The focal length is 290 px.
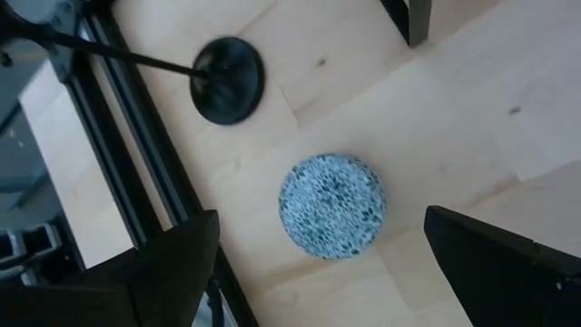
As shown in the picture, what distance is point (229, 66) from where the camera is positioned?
236 millimetres

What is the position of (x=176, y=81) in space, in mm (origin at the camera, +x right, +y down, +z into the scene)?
(-108, -79, 271)

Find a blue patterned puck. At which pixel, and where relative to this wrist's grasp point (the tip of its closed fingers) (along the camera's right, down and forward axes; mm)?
(331, 206), offset (14, 6, 71)

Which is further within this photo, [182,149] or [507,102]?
[182,149]

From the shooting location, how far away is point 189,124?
0.882 feet

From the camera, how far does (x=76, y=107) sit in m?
0.279

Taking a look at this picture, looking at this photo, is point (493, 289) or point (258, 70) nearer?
point (493, 289)

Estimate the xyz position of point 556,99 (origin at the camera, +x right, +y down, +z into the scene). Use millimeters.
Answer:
(142, -36, 157)

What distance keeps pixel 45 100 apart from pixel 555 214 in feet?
1.602

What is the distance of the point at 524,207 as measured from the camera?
0.549ft

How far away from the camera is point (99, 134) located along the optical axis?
0.903ft

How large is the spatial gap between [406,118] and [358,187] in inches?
2.29

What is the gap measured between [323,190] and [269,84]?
0.330 feet

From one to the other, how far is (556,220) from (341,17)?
0.586 ft

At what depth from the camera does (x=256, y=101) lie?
0.234m

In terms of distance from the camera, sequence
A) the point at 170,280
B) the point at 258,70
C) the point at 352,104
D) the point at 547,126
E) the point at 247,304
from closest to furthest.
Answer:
the point at 170,280
the point at 547,126
the point at 352,104
the point at 258,70
the point at 247,304

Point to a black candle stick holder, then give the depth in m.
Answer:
(227, 80), 0.237 m

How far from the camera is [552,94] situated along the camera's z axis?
0.516 ft

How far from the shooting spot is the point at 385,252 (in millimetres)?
205
